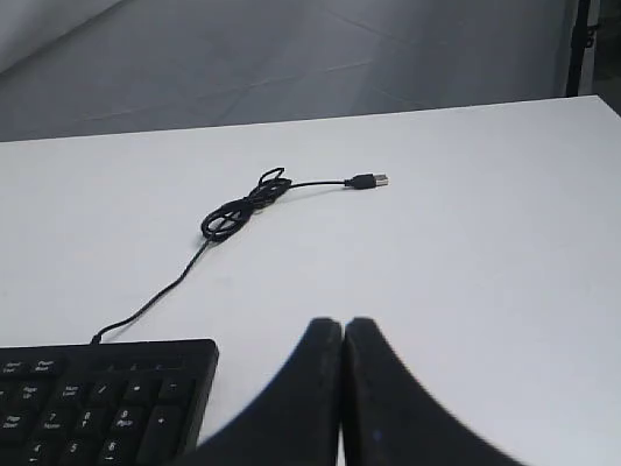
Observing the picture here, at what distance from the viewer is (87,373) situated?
13.49 inches

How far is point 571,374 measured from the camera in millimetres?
338

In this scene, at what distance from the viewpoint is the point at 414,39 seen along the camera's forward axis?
1.095 m

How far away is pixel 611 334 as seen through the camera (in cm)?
36.0

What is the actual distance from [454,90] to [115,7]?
0.655m

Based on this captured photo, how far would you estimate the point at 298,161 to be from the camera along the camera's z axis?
607 millimetres

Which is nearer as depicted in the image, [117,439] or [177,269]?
[117,439]

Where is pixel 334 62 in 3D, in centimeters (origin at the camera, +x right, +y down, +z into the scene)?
(4.7, -33.0, 110.7)

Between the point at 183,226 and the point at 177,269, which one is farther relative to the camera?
the point at 183,226

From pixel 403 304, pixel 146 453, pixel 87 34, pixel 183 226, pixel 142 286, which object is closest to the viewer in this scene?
pixel 146 453

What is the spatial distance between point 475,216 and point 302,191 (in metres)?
0.164

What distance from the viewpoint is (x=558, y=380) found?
1.100 feet

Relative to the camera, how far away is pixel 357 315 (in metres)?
0.398

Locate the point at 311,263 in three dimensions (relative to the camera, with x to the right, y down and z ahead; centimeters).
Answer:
(0.1, 2.4, 45.2)

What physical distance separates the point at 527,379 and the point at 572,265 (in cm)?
12.2

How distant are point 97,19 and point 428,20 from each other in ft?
1.967

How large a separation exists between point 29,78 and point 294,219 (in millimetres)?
812

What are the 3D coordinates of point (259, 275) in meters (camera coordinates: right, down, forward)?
(-0.039, 0.033, 0.445)

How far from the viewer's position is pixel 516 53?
113.2cm

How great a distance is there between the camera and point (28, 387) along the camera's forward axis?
1.105ft

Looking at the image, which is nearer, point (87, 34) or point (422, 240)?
point (422, 240)

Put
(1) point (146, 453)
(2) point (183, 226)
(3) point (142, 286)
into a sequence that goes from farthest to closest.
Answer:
(2) point (183, 226) → (3) point (142, 286) → (1) point (146, 453)

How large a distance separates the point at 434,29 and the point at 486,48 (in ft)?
0.383
